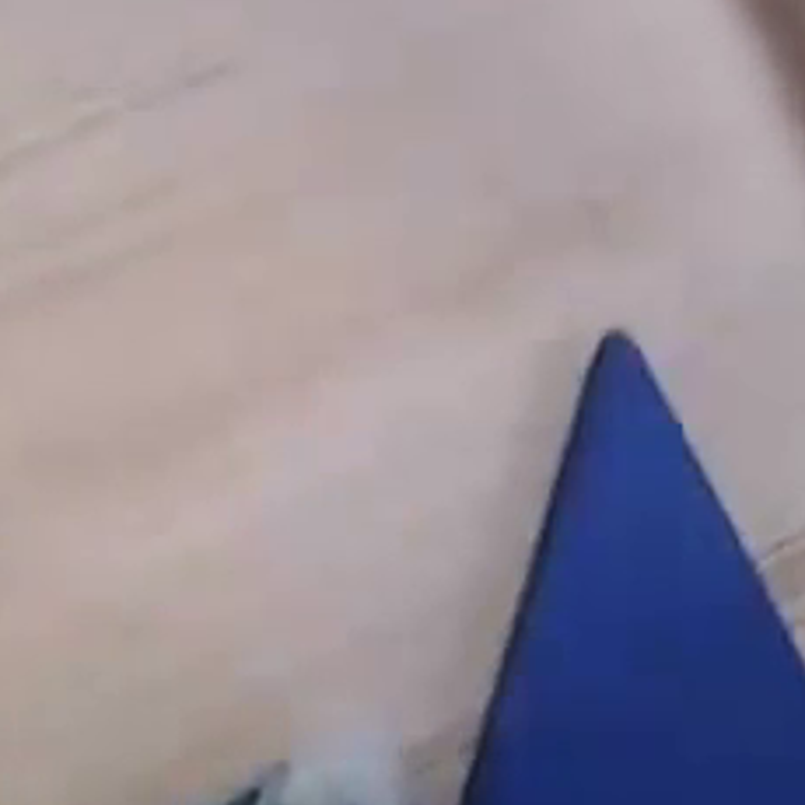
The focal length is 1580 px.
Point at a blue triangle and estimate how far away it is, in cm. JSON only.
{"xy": [670, 778], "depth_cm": 12.4}
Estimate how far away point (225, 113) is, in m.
0.118
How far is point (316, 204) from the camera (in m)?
0.119
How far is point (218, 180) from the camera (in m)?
0.118
